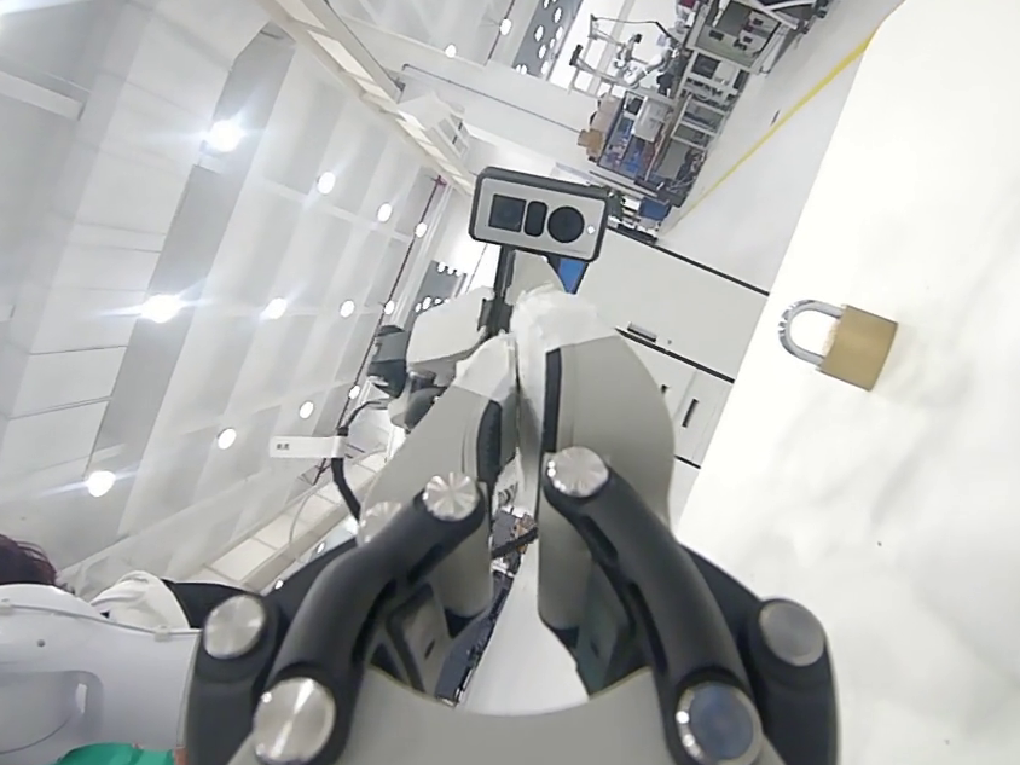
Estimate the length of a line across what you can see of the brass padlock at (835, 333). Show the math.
Real span ≈ 4.1 cm
Opposite edges: (821, 372), (846, 307)
Span in the image = √((846 − 821)² + (372 − 307)²) = 70 px
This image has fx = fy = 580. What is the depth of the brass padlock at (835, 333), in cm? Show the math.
Depth = focal length × real span / span in the image = 580 × 4.1 / 70 = 34.0 cm
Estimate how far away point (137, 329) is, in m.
4.069
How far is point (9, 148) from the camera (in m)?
2.842
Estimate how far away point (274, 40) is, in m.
4.307
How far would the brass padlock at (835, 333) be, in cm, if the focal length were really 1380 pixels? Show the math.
Depth = focal length × real span / span in the image = 1380 × 4.1 / 70 = 80.8 cm
